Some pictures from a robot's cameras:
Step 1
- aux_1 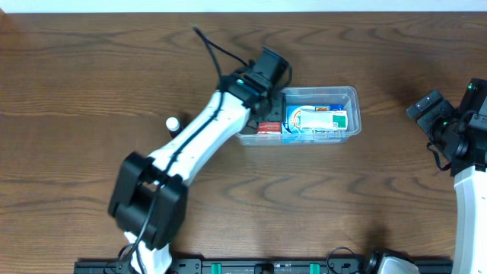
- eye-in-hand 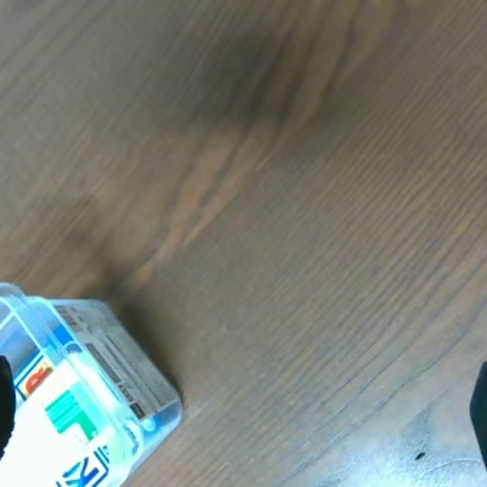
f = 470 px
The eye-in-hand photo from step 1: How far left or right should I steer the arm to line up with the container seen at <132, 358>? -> 7 centimeters left
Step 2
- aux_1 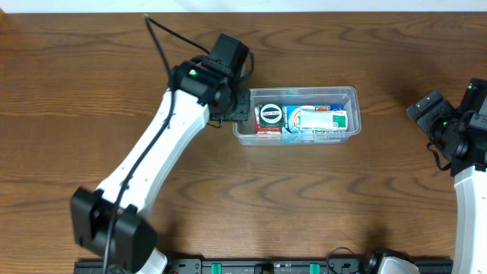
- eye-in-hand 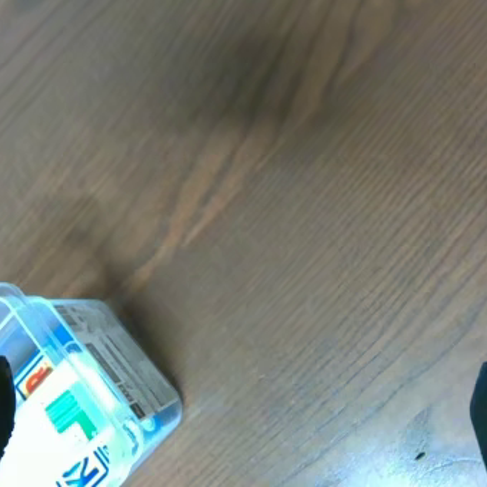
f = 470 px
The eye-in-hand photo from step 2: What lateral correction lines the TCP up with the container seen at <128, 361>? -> 8 centimeters left
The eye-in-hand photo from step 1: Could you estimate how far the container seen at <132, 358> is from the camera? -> 31 centimeters
